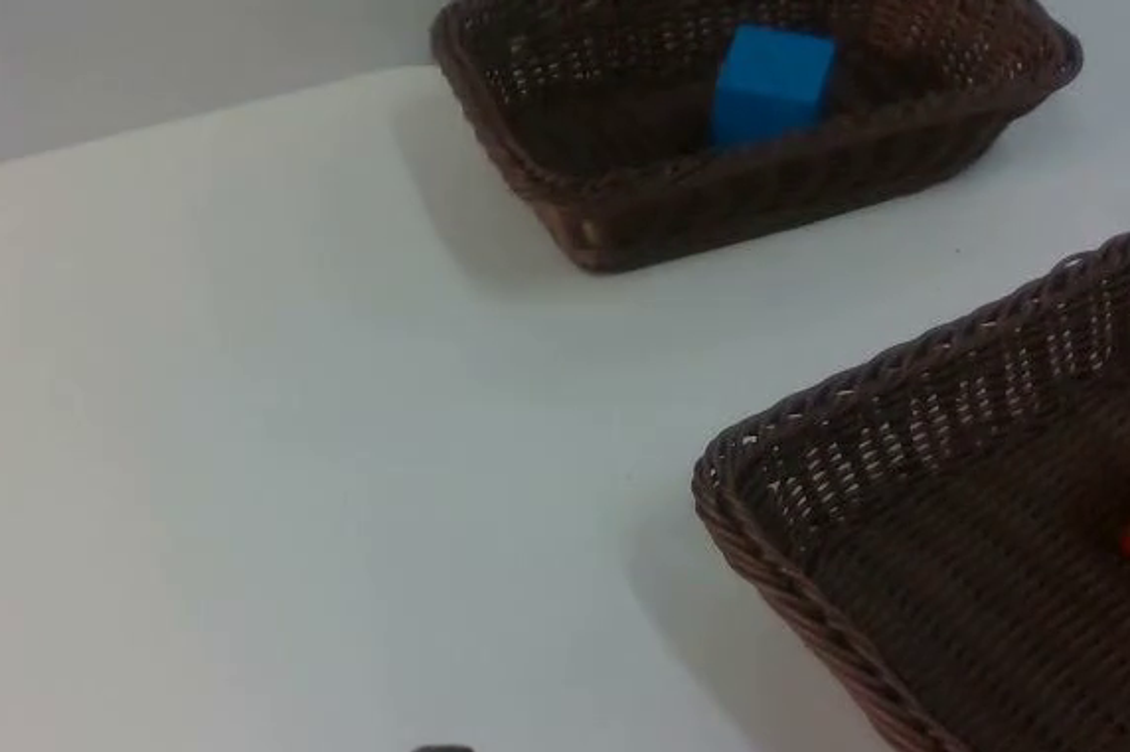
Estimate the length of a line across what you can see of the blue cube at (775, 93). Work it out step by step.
Real span ~ 5.3 cm
Edge pixels: (716, 84), (825, 102)
Apparent span = sqrt((825 - 716)**2 + (102 - 84)**2) = 110 px
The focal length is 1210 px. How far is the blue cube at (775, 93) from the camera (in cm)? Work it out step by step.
Distance = focal length * real span / apparent span = 1210 * 5.3 / 110 = 58.3 cm
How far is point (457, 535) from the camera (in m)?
0.509
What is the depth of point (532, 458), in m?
0.534
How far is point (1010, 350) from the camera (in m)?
0.488
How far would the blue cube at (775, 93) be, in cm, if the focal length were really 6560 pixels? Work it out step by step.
Distance = focal length * real span / apparent span = 6560 * 5.3 / 110 = 316.1 cm
